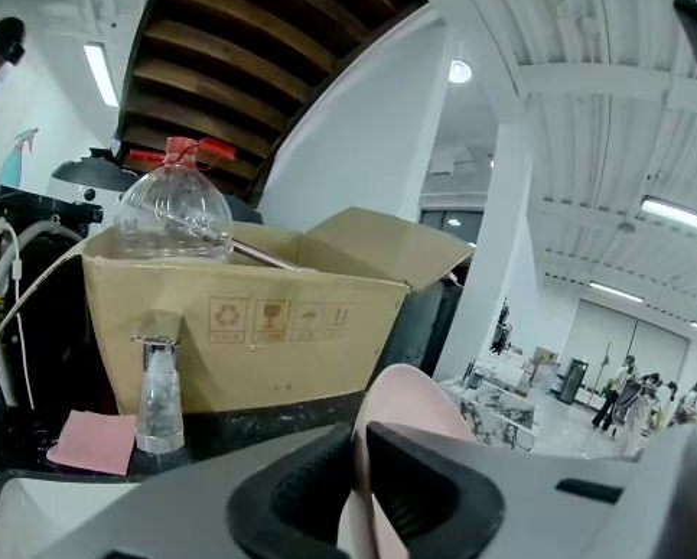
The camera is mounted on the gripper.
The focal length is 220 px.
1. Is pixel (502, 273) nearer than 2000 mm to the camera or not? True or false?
true
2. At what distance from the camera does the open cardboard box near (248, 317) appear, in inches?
11.3 in, roughly.
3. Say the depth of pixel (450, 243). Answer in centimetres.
It's 58.7 cm away.
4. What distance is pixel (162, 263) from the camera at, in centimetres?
The depth is 21.5 cm.
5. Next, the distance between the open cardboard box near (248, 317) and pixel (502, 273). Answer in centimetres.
Estimated: 142.0 cm.
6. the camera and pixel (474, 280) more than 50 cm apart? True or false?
true
